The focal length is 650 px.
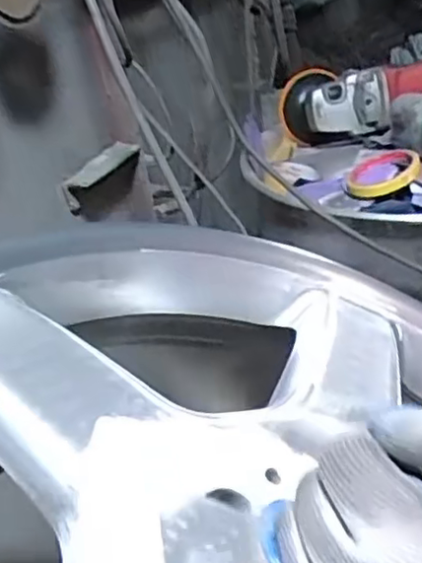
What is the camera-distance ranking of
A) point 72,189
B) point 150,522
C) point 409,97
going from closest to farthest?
point 150,522 → point 72,189 → point 409,97

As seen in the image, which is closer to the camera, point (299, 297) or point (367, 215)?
point (299, 297)

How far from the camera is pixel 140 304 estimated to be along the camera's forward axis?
438mm

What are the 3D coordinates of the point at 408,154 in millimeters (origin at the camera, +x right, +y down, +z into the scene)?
(236, -151, 768)

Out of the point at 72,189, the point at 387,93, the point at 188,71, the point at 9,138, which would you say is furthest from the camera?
the point at 188,71

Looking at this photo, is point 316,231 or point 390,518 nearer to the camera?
point 390,518

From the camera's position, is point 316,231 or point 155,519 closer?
point 155,519

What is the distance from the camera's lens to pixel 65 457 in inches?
11.57

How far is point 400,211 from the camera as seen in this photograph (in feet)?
2.365

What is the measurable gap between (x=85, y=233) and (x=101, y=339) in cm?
8.8

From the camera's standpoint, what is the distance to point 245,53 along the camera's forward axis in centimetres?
121.0

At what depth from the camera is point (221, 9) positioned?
1107 mm

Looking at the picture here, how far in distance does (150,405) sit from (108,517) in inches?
2.58

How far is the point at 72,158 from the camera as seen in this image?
71.3cm

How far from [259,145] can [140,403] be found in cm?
70.6

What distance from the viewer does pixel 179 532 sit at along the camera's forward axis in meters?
0.280

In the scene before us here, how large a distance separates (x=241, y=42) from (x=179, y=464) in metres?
1.016

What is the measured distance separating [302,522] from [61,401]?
132mm

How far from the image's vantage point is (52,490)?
28.9cm

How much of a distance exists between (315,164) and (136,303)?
22.83 inches

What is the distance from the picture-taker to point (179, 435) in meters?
0.325

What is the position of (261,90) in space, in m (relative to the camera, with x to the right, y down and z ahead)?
(0.095, -0.352, 1.219)

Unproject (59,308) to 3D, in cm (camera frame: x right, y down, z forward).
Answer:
(-9.3, 1.7, 40.6)
